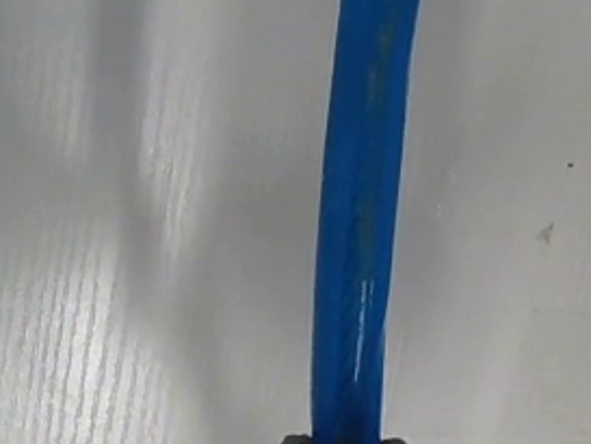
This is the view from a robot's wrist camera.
Operator: How far from the camera would you say the surface at (494, 349) is?
a: 0.547 metres
b: 0.150 metres
c: 1.046 metres
d: 0.286 metres
Robot: d
Operator: Distance between the surface at (189, 395) and the surface at (343, 35) please
a: 0.258 metres
b: 0.149 metres
Robot: b
Operator: From the camera, how far is the surface at (343, 35)?
a: 0.068 metres
b: 0.128 metres
Robot: b
Operator: Is the surface at (189, 395) more than 0.5 metres from where the picture was taken?
a: Yes
b: No
Robot: b
Operator: What depth would a depth sensor at the camera report for the surface at (243, 377)?
a: 0.147 metres
b: 0.255 metres
Robot: b
